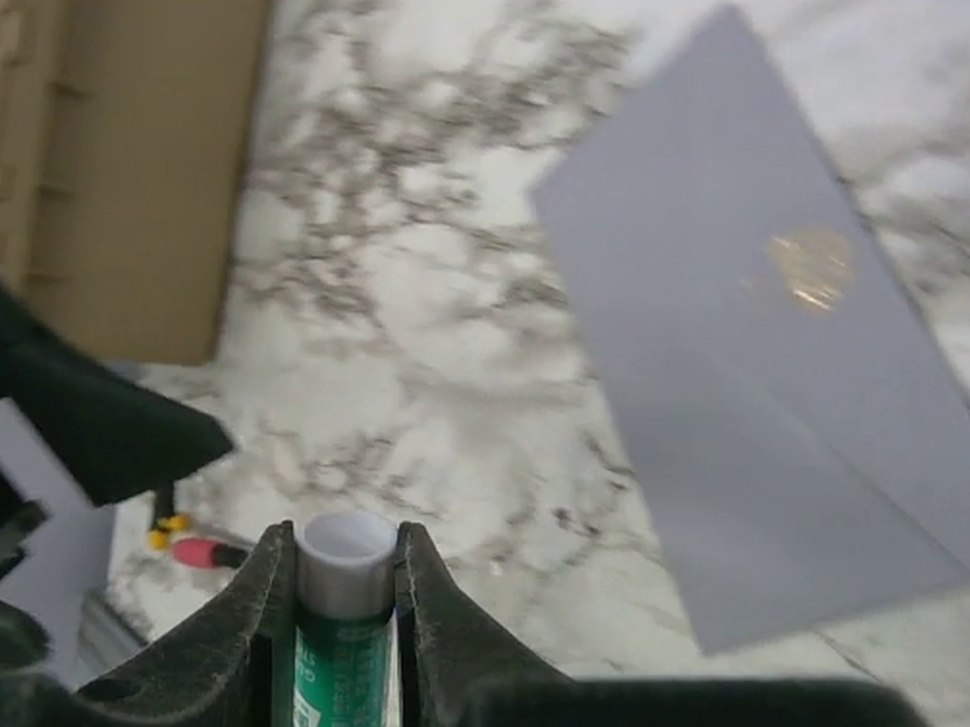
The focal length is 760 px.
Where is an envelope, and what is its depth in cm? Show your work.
Position in the image: (808, 446)
Opposite edges: (603, 387), (893, 278)
Size in pixels = √((893 - 603)² + (387 - 278)²) = 310 px
True size ≈ 11.0 cm
Depth = focal length · true size / size in pixels = 760 · 11.0 / 310 = 27.0 cm
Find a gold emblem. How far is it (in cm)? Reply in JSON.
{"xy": [812, 257], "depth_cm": 25.5}
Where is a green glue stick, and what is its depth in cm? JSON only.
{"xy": [346, 571], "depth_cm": 13.1}
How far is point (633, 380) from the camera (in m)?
0.307
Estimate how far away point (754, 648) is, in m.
0.262
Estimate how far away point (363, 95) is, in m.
0.467
